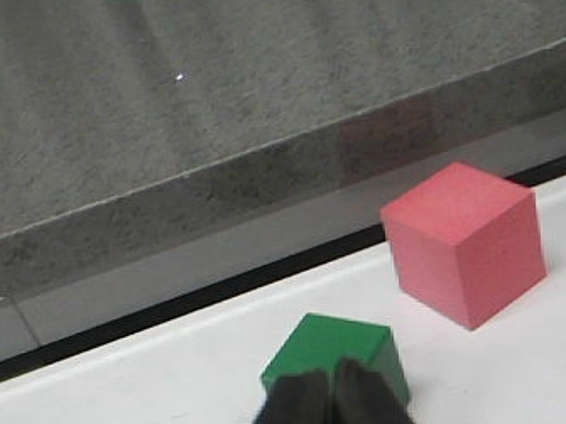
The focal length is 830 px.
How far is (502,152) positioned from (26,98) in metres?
0.371

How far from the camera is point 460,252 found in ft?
1.367

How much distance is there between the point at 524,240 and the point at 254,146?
161 mm

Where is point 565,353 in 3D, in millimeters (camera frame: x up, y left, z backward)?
(-71, -142, -411)

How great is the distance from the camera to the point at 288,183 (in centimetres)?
49.7

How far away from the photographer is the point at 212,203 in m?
0.494

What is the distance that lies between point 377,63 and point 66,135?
21.4 centimetres

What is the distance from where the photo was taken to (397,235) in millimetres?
457

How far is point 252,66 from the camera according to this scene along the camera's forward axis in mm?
592

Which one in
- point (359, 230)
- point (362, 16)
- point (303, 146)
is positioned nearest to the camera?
point (303, 146)

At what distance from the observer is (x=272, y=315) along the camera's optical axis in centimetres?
50.3

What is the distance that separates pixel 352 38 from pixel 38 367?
0.304 metres

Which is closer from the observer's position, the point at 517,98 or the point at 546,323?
the point at 546,323

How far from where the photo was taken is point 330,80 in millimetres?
533

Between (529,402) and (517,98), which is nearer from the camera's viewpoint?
(529,402)

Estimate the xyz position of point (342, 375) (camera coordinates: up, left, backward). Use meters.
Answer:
(-0.022, -0.008, -0.111)

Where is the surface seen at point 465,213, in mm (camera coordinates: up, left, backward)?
(-1, -96, -433)

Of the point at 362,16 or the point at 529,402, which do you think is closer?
the point at 529,402

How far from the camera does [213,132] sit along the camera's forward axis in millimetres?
513

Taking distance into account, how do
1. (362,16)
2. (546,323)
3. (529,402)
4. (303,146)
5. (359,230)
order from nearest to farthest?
(529,402)
(546,323)
(303,146)
(359,230)
(362,16)

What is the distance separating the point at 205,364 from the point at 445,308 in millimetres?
142

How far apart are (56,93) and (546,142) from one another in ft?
1.205

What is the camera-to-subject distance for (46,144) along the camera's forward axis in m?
0.573
